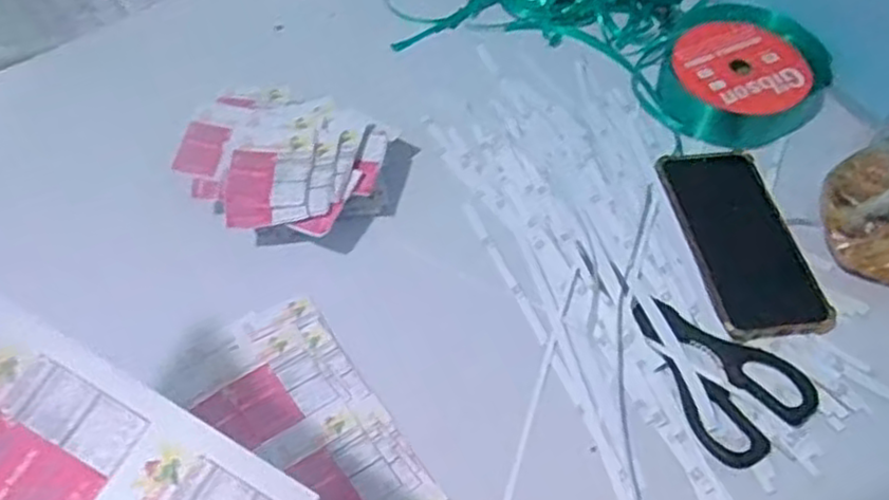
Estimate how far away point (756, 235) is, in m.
0.56
